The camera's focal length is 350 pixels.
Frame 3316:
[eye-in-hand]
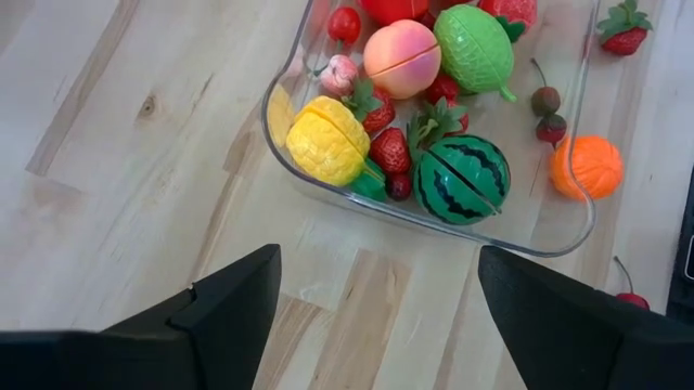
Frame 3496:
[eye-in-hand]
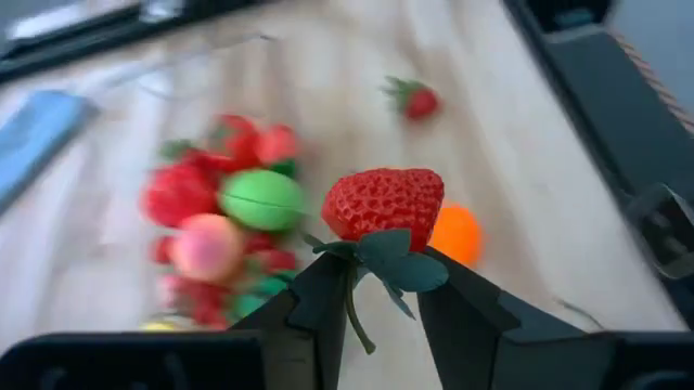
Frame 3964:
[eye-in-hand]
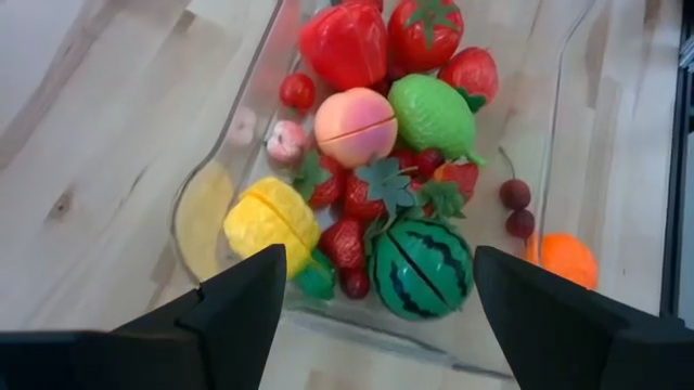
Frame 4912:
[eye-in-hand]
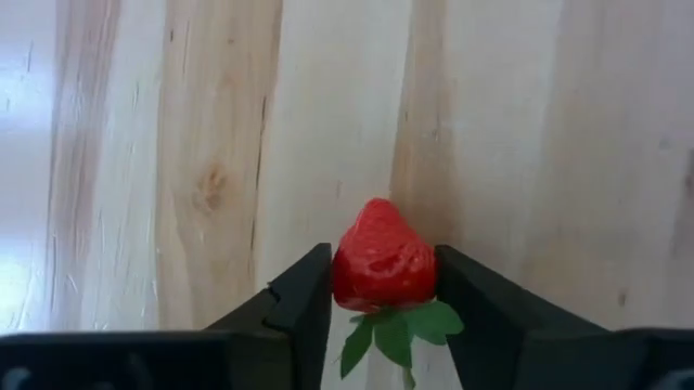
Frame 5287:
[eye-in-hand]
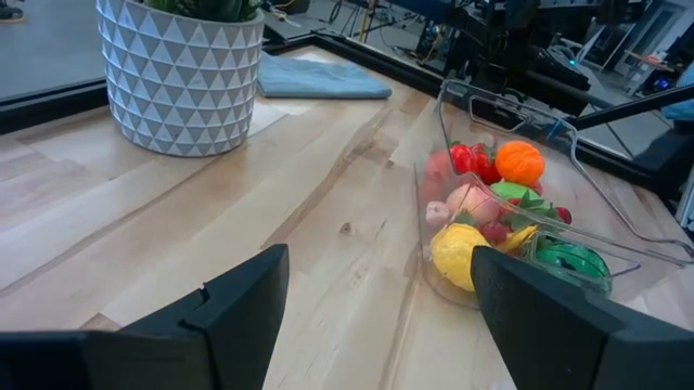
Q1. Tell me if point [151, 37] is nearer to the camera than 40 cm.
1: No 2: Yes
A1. 2

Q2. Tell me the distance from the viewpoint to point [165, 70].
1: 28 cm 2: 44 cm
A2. 1

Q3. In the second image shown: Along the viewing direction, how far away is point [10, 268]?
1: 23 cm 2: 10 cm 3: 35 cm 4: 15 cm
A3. 3

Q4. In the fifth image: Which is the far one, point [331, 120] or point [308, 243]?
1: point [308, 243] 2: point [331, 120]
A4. 2

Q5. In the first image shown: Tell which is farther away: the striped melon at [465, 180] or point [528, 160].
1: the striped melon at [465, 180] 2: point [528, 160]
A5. 2

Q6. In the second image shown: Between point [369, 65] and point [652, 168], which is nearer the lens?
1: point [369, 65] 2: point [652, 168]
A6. 2

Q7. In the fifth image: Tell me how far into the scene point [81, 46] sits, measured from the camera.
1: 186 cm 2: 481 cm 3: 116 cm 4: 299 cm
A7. 1

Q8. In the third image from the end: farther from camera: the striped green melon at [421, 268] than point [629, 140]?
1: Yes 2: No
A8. 2

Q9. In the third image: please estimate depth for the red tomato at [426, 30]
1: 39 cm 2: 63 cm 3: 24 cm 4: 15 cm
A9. 3

